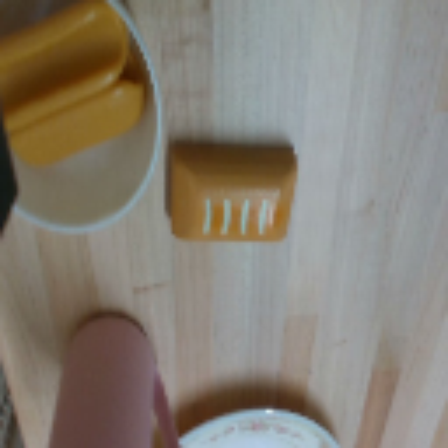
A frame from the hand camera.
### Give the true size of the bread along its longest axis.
8.9 cm

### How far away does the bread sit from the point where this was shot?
31.0 cm

